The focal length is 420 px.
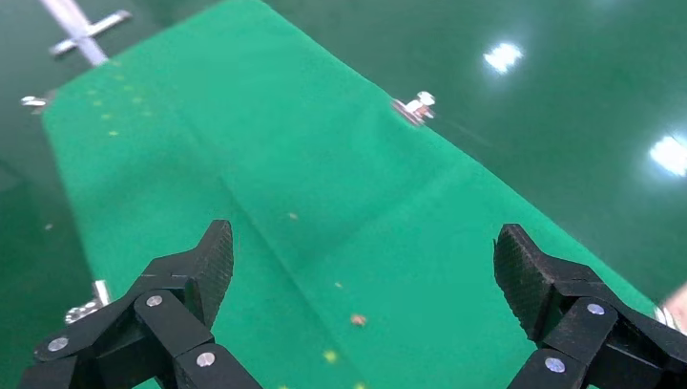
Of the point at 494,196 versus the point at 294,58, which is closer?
the point at 494,196

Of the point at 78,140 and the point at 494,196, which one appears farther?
the point at 78,140

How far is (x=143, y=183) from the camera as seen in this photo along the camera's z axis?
2.716 feet

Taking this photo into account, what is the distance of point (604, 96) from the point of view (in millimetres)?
687

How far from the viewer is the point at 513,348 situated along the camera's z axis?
0.51 metres

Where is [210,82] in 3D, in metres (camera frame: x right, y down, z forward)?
(-0.306, -0.256, 0.964)

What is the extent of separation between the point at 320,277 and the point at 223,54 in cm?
65.7

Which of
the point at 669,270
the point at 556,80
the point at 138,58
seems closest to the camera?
the point at 669,270

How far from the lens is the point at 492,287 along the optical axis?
0.56 metres

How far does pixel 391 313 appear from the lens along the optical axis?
1.859ft

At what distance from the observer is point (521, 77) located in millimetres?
751

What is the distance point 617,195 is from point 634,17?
14.90 inches

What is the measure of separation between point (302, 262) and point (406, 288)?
16.6 cm

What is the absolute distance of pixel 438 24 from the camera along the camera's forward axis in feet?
2.89

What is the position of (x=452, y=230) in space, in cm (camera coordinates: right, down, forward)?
(16.2, 5.4, 61.7)

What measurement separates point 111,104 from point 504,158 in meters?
0.90

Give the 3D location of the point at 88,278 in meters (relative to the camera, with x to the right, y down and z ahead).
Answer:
(-0.457, 0.151, 0.730)

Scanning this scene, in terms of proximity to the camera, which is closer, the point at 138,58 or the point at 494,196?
the point at 494,196

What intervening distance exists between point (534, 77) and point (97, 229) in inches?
33.60

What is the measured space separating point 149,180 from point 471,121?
626 millimetres

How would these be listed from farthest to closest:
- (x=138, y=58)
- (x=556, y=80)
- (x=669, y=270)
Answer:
(x=138, y=58) → (x=556, y=80) → (x=669, y=270)

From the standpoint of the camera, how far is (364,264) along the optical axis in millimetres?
618

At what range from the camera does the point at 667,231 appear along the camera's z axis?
0.55 meters
